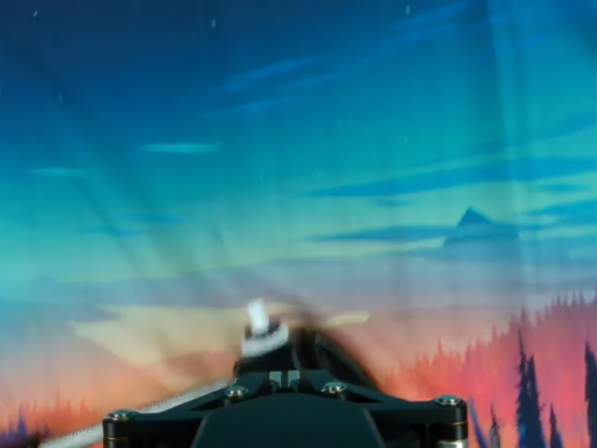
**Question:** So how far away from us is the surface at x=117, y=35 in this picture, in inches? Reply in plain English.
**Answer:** The z-distance from the camera to the surface at x=117, y=35 is 16.8 in.

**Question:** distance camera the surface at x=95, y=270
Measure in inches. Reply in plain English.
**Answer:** The image puts the surface at x=95, y=270 at a depth of 17.2 in.

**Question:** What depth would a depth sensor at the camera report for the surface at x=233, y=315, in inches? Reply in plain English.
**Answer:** Judging by eye, the surface at x=233, y=315 is 17.0 in from the camera.

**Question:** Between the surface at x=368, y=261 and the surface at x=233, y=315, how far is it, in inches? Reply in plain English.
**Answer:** The surface at x=233, y=315 and the surface at x=368, y=261 sit about 4.4 in from each other.

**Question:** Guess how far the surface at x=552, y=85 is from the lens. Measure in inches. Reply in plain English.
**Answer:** Seen from the camera, the surface at x=552, y=85 lies at a depth of 16.4 in.

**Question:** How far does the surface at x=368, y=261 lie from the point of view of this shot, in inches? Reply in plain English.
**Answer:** From the viewpoint of this photo, the surface at x=368, y=261 is 16.8 in away.

